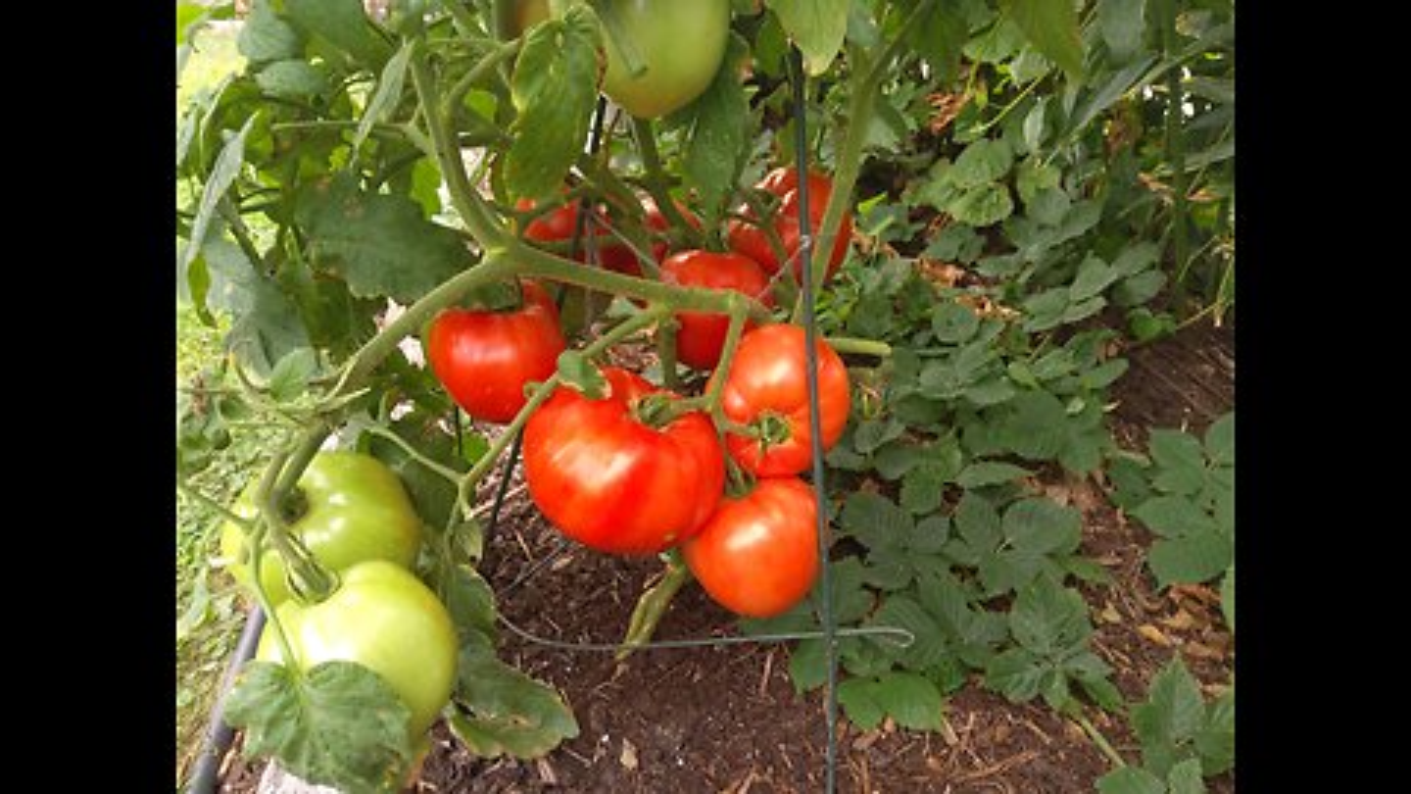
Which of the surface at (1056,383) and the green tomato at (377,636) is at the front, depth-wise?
green tomato at (377,636)

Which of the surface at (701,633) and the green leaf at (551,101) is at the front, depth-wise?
green leaf at (551,101)

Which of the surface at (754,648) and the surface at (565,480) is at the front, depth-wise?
surface at (565,480)

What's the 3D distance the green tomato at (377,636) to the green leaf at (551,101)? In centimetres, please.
22.8

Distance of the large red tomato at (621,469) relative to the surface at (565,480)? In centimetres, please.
2.9

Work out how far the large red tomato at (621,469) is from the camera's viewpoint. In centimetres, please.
87.8

